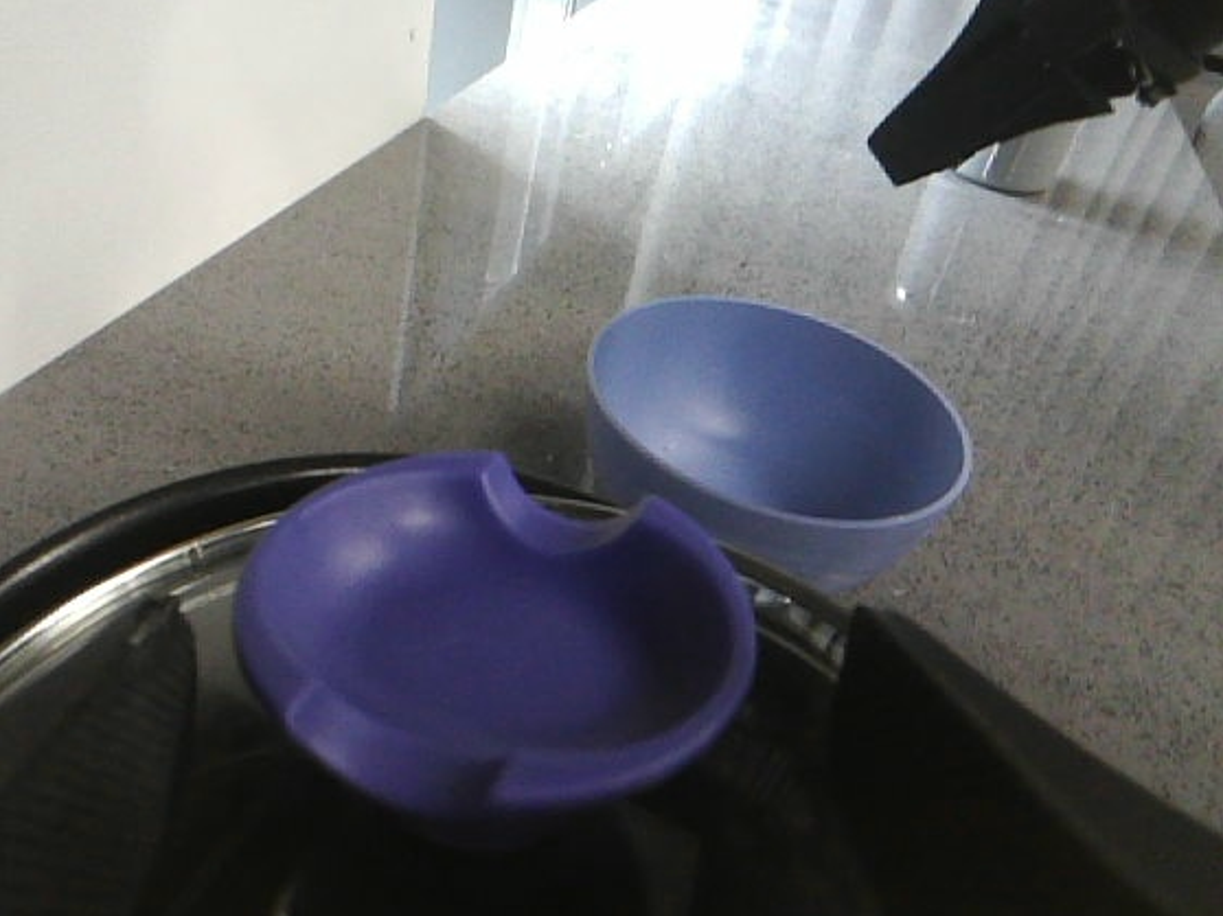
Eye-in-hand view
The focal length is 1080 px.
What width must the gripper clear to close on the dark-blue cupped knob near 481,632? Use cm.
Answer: 6.0 cm
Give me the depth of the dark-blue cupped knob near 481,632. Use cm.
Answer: 13.4 cm
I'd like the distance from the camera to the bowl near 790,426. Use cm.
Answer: 48.9 cm
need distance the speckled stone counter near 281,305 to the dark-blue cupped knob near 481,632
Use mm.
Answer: 416 mm
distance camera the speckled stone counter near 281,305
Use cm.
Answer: 53.0 cm
